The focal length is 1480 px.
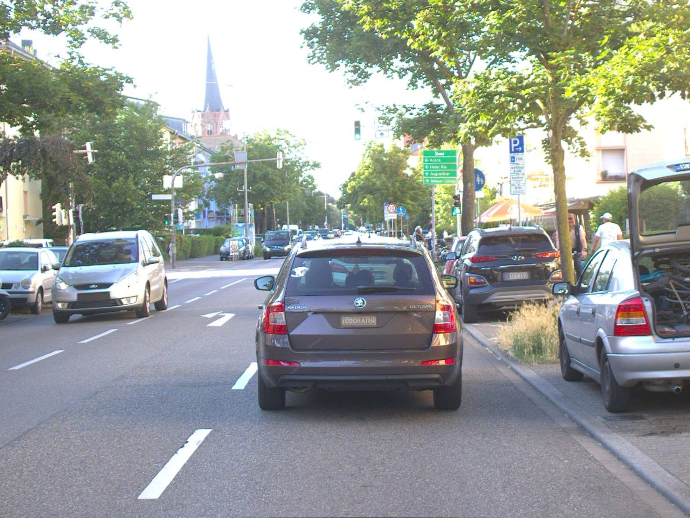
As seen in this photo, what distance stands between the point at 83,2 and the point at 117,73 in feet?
10.1

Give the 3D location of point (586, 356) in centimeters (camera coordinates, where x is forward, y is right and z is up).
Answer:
(1417, 232, -93)

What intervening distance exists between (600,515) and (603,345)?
4.72 metres

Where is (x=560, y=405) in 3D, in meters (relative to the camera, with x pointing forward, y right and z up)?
(13.03, 1.91, -1.29)

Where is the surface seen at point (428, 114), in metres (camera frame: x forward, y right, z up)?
(36.13, 2.03, 3.50)

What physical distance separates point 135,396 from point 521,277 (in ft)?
37.8

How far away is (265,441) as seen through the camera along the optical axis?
10.9 m

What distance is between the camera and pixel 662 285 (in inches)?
478

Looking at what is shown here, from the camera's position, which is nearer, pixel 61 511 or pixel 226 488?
pixel 61 511

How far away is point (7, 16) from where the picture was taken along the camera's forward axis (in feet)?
92.7

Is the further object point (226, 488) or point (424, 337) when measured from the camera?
point (424, 337)

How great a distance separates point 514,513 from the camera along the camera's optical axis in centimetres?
804

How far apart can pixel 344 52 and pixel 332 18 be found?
2.01m

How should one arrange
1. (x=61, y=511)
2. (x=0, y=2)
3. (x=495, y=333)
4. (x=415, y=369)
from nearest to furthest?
1. (x=61, y=511)
2. (x=415, y=369)
3. (x=495, y=333)
4. (x=0, y=2)

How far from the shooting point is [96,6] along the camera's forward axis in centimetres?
2587

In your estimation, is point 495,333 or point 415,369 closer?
point 415,369

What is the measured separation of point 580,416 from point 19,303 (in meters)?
19.9

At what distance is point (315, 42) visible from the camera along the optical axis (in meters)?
35.7

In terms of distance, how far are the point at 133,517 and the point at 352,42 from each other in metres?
28.2

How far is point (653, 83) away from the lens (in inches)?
641

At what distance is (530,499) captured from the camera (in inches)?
335

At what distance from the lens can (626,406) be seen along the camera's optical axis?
470 inches

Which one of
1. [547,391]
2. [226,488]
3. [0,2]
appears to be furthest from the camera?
[0,2]
